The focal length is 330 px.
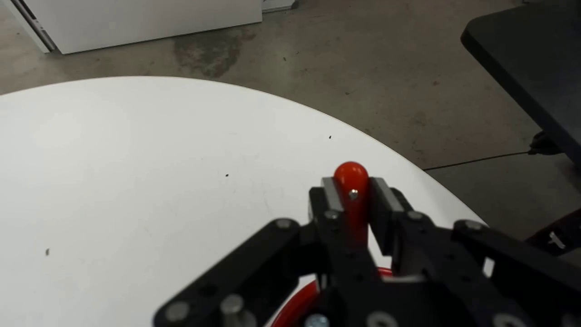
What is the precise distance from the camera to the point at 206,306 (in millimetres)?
86

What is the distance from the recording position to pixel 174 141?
1.240 feet

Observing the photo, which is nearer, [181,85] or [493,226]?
[181,85]

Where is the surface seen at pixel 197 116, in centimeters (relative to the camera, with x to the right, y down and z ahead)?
(-11.0, -5.6, 39.6)

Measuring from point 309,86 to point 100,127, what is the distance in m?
1.136

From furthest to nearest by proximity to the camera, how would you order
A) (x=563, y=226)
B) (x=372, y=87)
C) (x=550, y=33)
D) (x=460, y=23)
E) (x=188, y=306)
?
(x=460, y=23) > (x=372, y=87) > (x=550, y=33) > (x=563, y=226) > (x=188, y=306)

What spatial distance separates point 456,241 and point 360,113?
1.296m

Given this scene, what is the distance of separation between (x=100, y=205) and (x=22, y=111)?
0.174m

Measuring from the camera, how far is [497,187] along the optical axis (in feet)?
3.895

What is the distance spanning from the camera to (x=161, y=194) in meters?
0.344

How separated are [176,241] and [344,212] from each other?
0.233m

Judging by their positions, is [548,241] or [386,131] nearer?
[548,241]

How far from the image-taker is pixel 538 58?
0.321m

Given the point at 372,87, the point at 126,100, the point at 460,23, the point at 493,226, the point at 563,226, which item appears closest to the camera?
the point at 563,226

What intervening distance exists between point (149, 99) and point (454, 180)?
43.61 inches

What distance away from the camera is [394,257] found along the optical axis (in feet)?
0.425

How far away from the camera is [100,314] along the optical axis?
28.6 cm

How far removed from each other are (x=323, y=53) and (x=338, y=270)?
1565 millimetres

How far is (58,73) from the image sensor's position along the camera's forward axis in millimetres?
1475

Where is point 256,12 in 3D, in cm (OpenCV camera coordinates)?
(-16.0, -71.9, 158.7)

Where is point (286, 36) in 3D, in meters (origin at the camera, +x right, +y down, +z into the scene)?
(-0.018, -0.618, 1.615)

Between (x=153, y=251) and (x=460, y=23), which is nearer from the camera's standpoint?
(x=153, y=251)

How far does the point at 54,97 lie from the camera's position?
0.408m
